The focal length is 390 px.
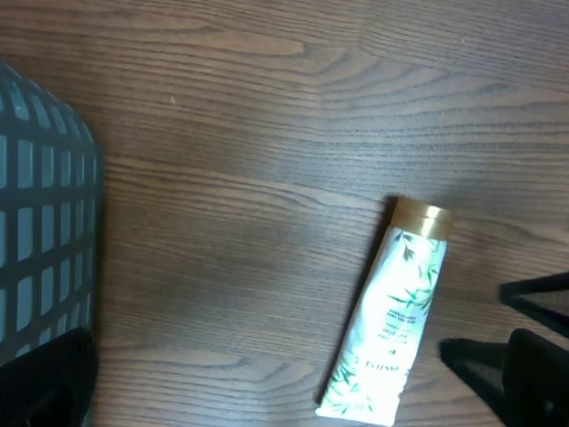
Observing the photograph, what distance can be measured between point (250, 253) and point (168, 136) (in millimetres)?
123

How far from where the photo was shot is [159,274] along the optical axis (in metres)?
0.34

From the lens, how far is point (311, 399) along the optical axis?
0.35 metres

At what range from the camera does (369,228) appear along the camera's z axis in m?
0.34

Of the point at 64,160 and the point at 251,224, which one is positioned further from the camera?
the point at 251,224

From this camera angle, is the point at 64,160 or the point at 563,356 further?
the point at 64,160

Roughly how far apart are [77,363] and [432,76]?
0.34m

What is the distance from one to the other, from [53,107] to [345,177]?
0.22 m

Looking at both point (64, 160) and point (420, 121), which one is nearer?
point (64, 160)

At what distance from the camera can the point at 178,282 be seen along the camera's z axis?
0.34 metres

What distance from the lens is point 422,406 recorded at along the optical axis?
0.36 metres

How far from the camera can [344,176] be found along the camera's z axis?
34.0cm

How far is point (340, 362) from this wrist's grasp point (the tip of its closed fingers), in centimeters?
26.6

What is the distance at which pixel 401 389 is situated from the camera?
1.121 ft

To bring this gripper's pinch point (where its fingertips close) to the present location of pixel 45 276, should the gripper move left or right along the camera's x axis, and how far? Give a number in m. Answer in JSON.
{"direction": "left", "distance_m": 0.140}

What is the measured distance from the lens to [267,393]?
35.4 centimetres

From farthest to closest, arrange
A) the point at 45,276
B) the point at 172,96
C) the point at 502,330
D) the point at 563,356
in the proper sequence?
the point at 502,330 → the point at 172,96 → the point at 45,276 → the point at 563,356

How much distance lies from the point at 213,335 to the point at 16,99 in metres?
0.24

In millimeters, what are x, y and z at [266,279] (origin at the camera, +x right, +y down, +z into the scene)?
(-16, 59, 345)

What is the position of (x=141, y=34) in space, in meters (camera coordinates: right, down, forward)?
(-0.120, -0.151, 0.327)

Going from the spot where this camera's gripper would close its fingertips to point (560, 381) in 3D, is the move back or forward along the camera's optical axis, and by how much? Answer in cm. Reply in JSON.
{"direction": "back", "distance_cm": 2.8}

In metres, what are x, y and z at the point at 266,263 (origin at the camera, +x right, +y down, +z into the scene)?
(-0.016, 0.045, 0.344)

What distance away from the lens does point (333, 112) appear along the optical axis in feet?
1.10

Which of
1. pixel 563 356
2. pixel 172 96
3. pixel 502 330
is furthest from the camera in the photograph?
pixel 502 330

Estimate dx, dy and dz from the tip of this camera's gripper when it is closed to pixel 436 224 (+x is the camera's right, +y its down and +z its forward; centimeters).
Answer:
(12.1, -2.5, 21.2)

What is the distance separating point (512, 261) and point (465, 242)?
50 mm

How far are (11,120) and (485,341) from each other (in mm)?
398
